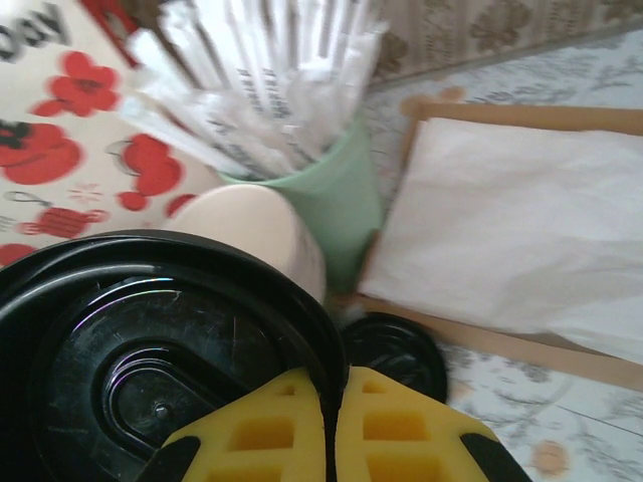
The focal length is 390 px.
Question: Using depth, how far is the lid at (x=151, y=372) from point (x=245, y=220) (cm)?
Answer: 13.8 cm

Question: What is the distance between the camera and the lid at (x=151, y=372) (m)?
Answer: 0.096 m

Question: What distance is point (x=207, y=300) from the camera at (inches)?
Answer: 3.7 in

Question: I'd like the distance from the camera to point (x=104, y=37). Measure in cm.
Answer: 23.3 cm

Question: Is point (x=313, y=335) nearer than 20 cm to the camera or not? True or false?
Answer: true

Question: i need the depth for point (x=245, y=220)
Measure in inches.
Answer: 8.9 in

